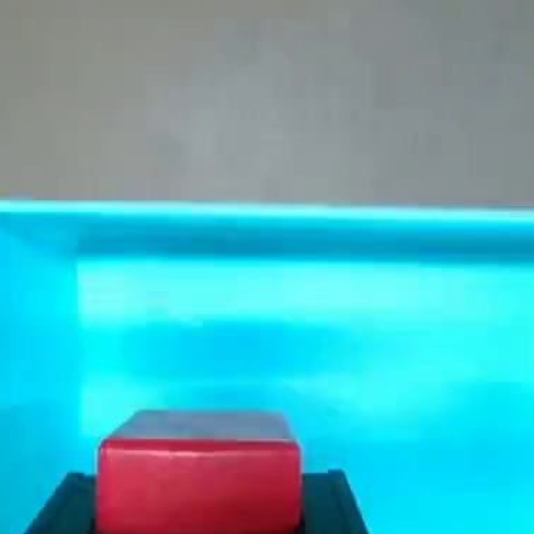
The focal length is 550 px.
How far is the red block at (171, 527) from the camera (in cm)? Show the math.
Actual size: about 4.3 cm
Edges: (97, 527), (296, 527)
Apparent size = 296 - 97 = 199 px
Depth = focal length * actual size / apparent size = 550 * 4.3 / 199 = 11.9 cm
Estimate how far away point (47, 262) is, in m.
0.250
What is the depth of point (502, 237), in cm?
27.1
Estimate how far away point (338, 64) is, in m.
0.268
